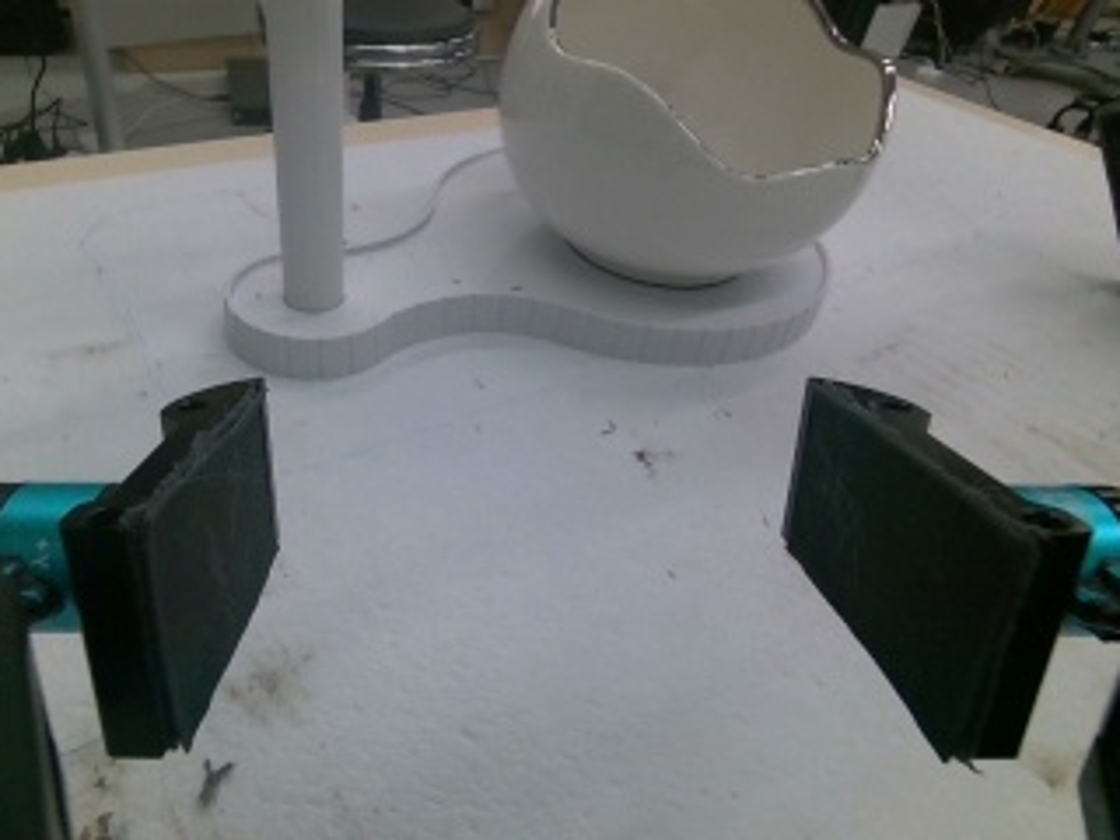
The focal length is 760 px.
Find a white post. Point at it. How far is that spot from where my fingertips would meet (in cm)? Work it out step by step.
Where the fingertips would meet: at (530, 470), depth: about 11.4 cm
White post: at (320, 106), depth: about 21.2 cm
Forward = object depth - fingertip depth = 21.2 - 11.4 = 9.8 cm
Right of the fingertips: about -5.0 cm
Down from the fingertips: about -9.5 cm
Straight-line distance = sqrt(forward^2 + right^2 + down^2) = sqrt(9.8^2 + (-5.0)^2 + (-9.5)^2) = 14.5 cm
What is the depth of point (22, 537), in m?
0.079
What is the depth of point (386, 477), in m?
0.217
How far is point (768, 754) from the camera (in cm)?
16.5
